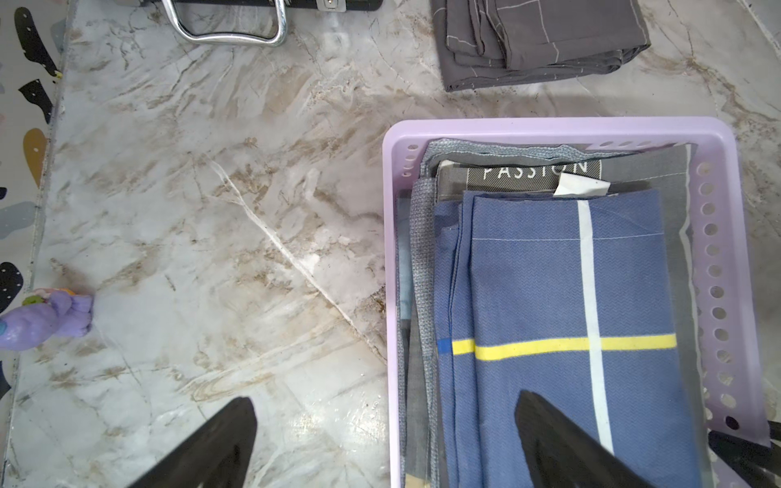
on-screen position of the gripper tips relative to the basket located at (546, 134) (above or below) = below
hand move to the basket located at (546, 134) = right by 0.115 m; up by 0.069 m; forward by 0.147 m
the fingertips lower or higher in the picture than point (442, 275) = lower
